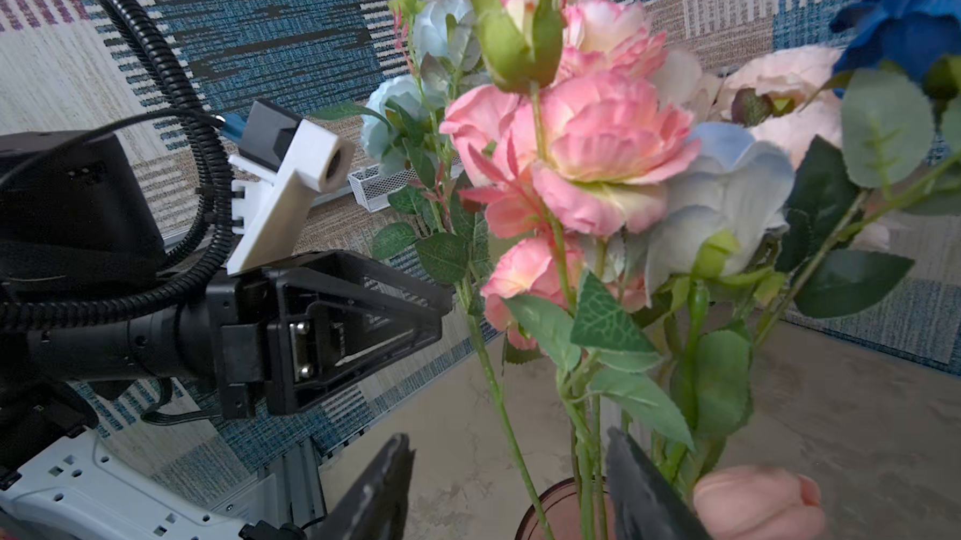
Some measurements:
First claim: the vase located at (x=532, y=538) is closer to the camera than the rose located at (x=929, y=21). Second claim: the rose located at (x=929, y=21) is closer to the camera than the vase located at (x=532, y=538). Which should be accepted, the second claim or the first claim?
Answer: The second claim
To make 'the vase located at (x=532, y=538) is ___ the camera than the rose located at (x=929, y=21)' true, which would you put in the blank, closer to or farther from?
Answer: Farther from
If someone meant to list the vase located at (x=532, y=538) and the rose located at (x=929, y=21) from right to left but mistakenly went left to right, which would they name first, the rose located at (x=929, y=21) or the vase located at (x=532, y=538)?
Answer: The vase
